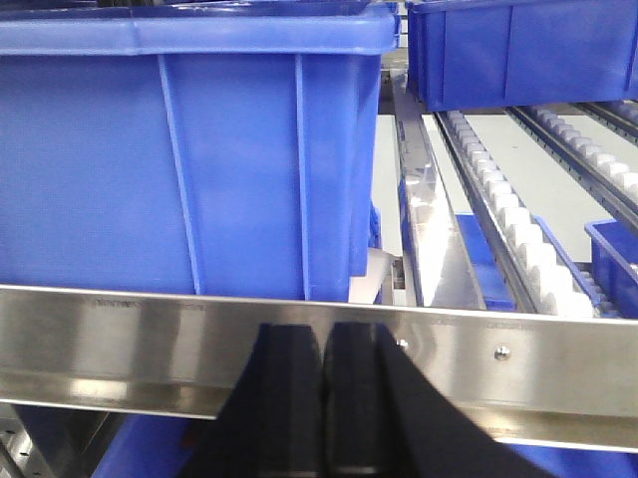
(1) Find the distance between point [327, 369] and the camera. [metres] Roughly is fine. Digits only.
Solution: 0.09
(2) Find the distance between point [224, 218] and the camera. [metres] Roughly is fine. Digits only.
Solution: 0.28
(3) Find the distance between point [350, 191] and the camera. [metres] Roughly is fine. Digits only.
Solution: 0.27
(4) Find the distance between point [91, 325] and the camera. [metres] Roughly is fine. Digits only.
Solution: 0.31
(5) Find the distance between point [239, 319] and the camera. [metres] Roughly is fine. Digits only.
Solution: 0.30
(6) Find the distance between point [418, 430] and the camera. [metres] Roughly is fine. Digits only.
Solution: 0.07
